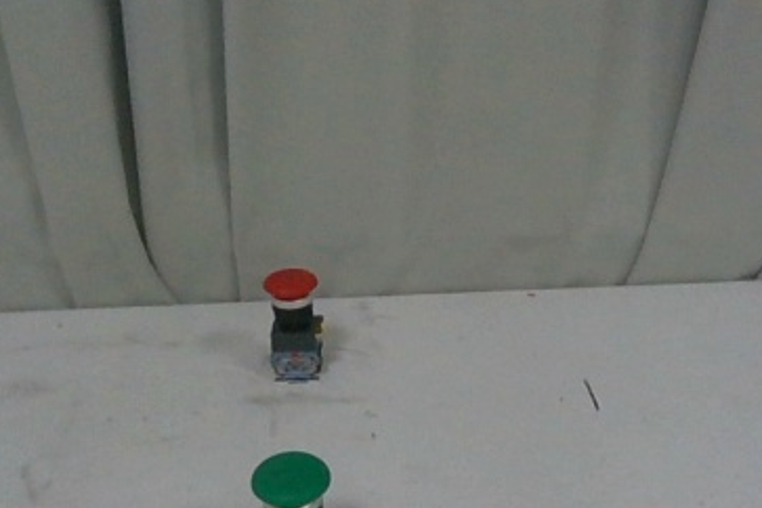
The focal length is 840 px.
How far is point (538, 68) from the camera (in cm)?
63.0
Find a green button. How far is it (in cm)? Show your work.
Location: (290, 481)
Opposite edges: (252, 480), (330, 480)
Apparent size = 330 - 252 = 78 px
Actual size ≈ 3.9 cm
Distance from the camera = focal length * actual size / apparent size = 840 * 3.9 / 78 = 42.0 cm
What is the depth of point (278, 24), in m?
0.600
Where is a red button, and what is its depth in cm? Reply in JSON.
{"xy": [290, 286], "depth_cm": 61.3}
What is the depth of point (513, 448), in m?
0.568
